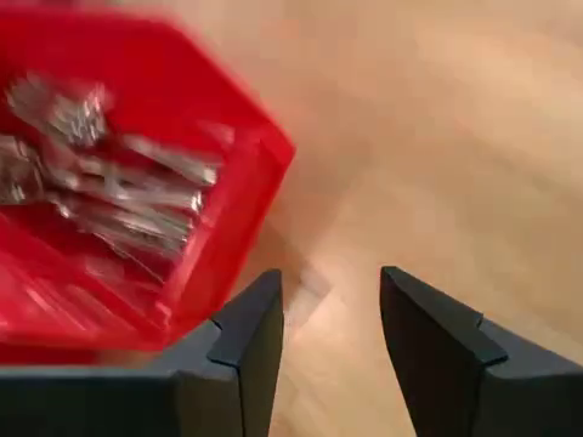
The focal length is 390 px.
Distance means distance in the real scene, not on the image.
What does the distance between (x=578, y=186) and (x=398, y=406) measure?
0.110 meters

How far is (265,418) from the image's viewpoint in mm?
78

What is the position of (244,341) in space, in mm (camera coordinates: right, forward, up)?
(-8, 65, -20)

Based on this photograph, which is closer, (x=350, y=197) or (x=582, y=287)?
(x=582, y=287)

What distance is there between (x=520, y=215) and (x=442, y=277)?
0.039 meters

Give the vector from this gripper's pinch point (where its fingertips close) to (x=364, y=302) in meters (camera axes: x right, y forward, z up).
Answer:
(0.019, 0.060, -0.017)

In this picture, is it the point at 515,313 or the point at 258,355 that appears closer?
the point at 258,355

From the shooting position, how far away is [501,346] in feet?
0.208

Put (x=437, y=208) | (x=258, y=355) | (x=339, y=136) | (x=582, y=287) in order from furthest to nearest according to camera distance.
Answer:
(x=339, y=136) > (x=437, y=208) > (x=582, y=287) > (x=258, y=355)

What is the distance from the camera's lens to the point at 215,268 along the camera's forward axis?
0.546 ft

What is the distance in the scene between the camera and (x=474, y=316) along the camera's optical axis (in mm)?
75

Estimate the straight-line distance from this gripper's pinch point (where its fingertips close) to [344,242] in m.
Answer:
0.072

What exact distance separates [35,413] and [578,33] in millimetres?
217

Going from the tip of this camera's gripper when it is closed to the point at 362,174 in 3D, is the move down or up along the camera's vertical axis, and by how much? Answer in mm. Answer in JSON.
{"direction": "up", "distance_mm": 40}

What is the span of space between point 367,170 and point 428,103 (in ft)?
0.137

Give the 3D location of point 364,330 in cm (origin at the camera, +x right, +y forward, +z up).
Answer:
(3.1, 16.5, -4.7)

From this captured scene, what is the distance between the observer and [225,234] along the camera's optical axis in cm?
16.5

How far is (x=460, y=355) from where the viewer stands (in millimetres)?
64

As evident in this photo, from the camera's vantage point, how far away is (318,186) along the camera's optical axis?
0.193m

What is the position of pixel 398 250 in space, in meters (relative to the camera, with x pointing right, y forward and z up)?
(0.046, 0.169, -0.014)

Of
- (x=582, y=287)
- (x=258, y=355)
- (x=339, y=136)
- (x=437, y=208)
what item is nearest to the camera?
(x=258, y=355)

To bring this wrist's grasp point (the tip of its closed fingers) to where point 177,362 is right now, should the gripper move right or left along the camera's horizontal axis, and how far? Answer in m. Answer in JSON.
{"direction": "left", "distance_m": 0.029}

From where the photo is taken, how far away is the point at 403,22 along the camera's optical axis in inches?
7.87

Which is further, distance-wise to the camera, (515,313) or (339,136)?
(339,136)

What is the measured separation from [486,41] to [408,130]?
5.4 cm

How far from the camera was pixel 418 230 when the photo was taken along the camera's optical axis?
168 mm

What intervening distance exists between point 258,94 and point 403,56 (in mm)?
81
